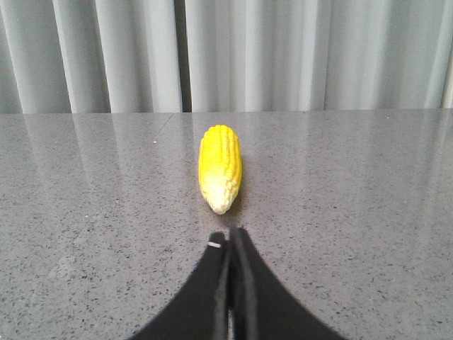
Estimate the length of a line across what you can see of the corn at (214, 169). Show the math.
True size ≈ 4.4 cm
Edge pixels: (199, 169), (241, 169)
Size in pixels = 241 − 199 = 42 px
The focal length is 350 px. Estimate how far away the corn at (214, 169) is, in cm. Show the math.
Distance from the camera = focal length × true size / size in pixels = 350 × 4.4 / 42 = 36.7 cm
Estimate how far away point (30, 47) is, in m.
0.712
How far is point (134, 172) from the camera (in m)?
0.440
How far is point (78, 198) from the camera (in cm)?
37.7
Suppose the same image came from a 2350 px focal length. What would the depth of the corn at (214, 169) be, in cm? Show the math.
Distance from the camera = focal length × true size / size in pixels = 2350 × 4.4 / 42 = 246.2 cm
